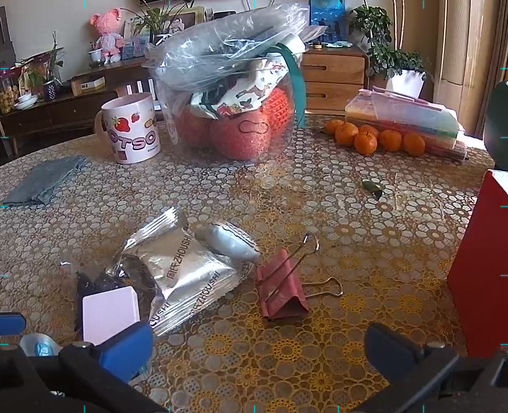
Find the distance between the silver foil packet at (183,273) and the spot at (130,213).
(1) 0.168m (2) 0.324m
1

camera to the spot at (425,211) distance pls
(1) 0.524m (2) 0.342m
2

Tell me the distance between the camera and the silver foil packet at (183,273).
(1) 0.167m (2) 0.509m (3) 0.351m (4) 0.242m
4

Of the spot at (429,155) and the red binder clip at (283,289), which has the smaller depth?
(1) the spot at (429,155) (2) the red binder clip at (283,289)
2

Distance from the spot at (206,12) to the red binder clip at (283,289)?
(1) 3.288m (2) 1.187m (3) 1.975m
3

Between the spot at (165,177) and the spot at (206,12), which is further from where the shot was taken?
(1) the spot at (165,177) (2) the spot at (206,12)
2

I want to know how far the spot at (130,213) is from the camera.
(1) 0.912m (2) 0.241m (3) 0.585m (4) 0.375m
4

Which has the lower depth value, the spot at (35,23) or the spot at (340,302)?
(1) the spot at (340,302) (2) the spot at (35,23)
1

